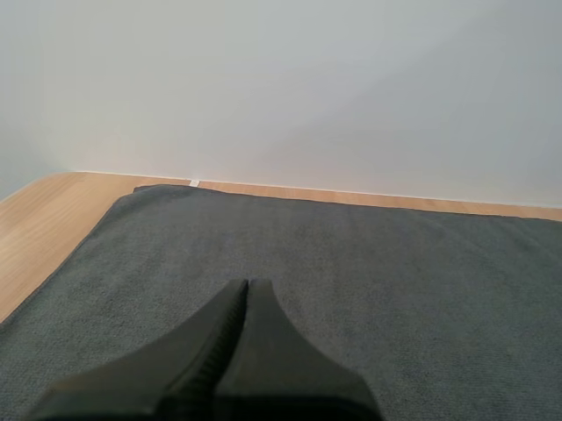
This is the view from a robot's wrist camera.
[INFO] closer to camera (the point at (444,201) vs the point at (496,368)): the point at (496,368)
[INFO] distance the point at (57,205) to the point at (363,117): 394 mm
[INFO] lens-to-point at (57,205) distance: 414 mm
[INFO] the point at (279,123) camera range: 443 mm
